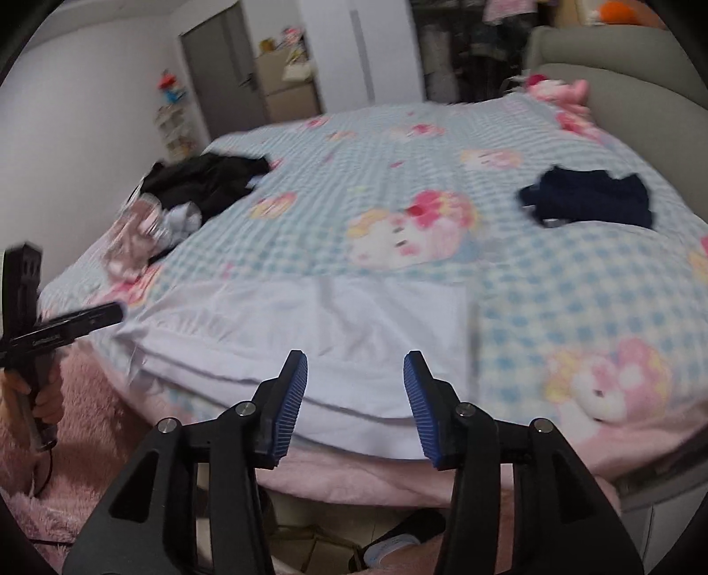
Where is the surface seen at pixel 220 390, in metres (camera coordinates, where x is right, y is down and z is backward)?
(-0.132, 0.102, -0.235)

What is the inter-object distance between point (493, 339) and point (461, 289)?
0.057 meters

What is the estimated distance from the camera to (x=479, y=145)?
57.1cm

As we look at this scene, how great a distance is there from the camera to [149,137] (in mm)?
1730

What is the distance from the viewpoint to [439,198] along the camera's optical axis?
41.4 cm

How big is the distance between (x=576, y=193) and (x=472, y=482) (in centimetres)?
39.9

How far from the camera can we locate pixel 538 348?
0.193 m

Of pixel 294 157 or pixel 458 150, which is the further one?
pixel 294 157

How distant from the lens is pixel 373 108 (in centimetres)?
112.2

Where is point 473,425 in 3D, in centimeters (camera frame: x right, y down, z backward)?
(3.5, 4.0, -6.6)

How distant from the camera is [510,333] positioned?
219 millimetres

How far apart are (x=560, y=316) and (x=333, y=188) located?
475 mm

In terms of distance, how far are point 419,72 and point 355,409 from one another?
82.71 inches

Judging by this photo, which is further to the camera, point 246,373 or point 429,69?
point 429,69

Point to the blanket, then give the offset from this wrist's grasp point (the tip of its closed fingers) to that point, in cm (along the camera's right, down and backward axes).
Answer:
(553, 274), offset (21.2, -5.0, -10.1)

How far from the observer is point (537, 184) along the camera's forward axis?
11.97 inches

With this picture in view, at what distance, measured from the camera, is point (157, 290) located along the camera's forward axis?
37.6 centimetres

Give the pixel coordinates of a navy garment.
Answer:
(589, 199)

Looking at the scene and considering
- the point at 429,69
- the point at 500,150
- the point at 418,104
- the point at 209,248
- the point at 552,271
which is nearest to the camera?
the point at 552,271
